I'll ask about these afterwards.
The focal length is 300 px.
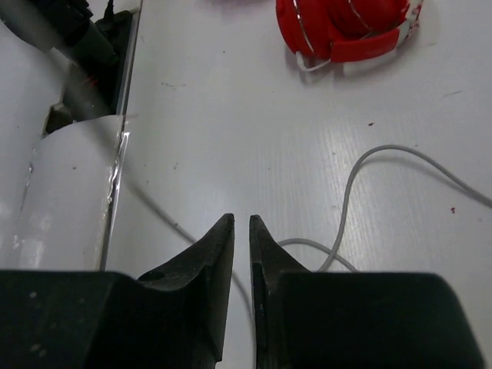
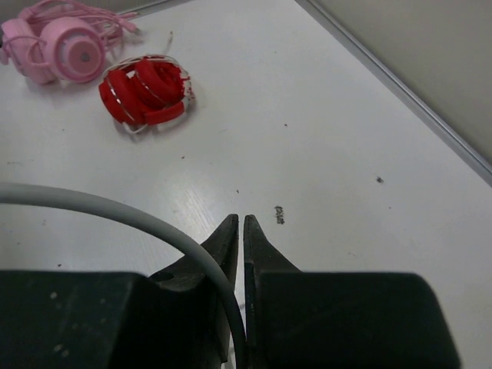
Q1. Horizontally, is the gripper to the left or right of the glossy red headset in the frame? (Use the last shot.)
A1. right

